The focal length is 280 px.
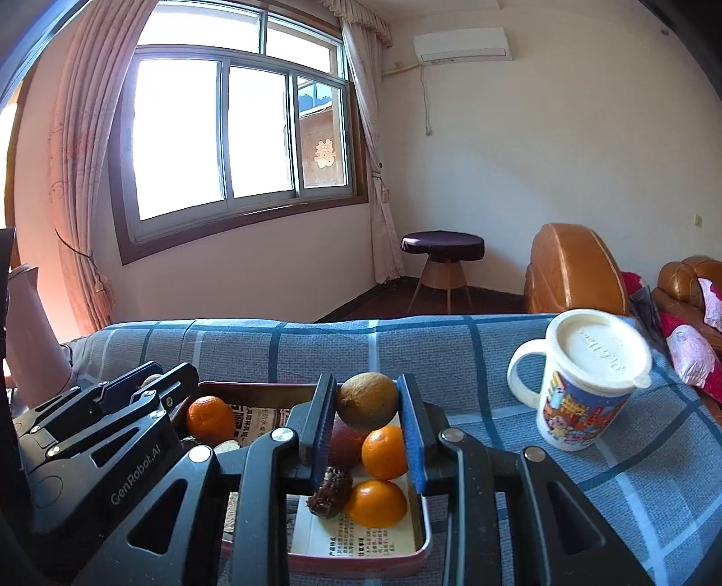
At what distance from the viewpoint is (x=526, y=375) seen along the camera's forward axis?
0.24 meters

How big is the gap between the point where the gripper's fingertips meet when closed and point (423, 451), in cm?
6.1

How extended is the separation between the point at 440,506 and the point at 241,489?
6.60 inches

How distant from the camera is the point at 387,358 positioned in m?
0.27

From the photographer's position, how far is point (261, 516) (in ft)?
0.14

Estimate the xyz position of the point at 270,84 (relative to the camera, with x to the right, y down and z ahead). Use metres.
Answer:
(-0.590, -1.426, 1.232)

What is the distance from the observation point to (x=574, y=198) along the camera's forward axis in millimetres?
1537

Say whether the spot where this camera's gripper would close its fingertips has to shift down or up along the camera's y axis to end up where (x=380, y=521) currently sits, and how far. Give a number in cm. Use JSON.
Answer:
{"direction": "down", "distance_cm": 9.5}

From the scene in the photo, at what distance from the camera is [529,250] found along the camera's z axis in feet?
6.30

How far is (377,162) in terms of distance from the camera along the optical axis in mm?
2026

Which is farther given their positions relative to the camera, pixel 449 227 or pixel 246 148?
pixel 449 227

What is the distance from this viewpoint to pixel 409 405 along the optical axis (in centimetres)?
9.4

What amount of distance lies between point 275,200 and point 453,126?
1550 mm

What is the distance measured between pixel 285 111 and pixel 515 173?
68.13 inches

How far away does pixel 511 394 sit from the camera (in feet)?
0.78

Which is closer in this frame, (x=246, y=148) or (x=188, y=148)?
(x=188, y=148)

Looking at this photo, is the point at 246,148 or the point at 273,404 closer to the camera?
the point at 273,404

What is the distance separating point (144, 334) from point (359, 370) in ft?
1.03

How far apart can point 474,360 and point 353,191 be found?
82.24 inches

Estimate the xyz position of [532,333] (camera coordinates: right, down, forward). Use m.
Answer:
(0.181, 0.024, 0.258)

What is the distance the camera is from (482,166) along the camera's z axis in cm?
185.0

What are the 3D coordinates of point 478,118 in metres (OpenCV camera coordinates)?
(0.909, -1.532, 1.678)

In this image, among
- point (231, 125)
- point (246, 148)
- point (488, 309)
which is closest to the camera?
point (231, 125)

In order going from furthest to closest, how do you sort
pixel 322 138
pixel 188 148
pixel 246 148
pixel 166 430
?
pixel 322 138, pixel 246 148, pixel 188 148, pixel 166 430

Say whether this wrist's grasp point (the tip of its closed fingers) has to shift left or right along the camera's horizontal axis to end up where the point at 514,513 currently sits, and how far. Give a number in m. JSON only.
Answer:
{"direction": "right", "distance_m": 0.040}

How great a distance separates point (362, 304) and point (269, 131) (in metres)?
1.49

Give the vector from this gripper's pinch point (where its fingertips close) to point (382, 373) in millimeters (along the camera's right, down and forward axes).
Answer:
(17, 23, 130)
